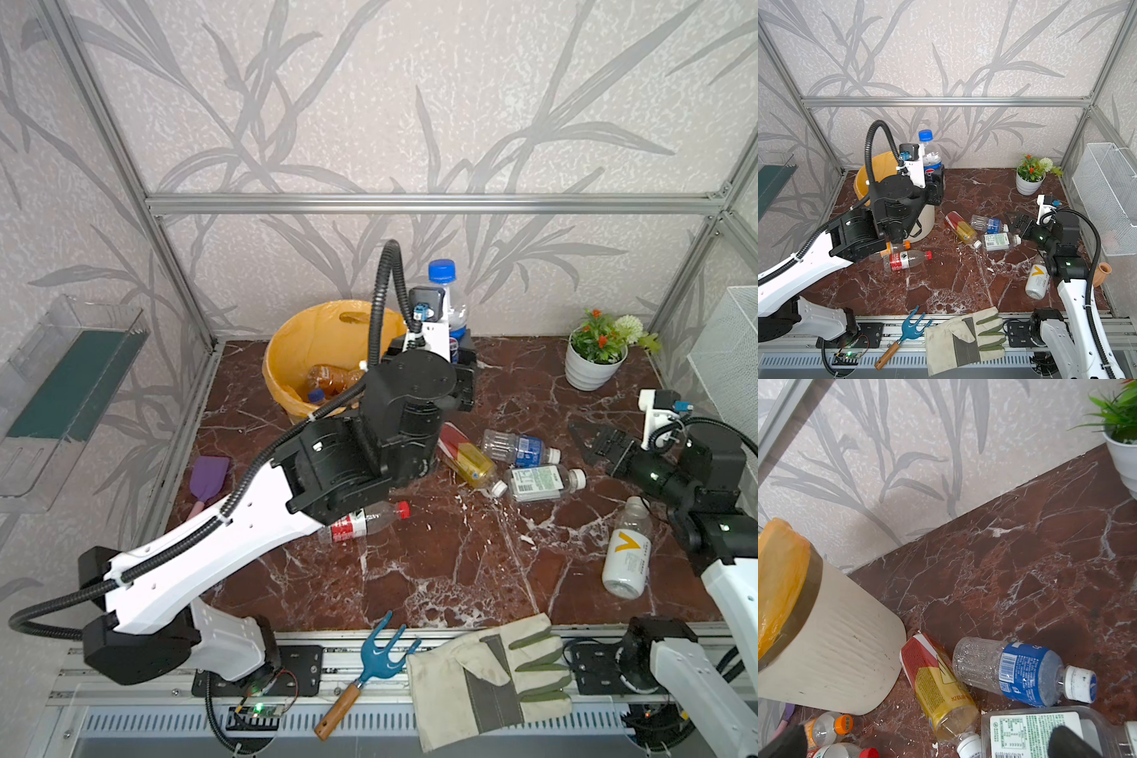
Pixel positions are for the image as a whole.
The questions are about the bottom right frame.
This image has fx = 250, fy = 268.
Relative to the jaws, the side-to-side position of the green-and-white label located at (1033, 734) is 12cm to the right.
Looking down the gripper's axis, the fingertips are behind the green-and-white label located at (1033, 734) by 10cm.
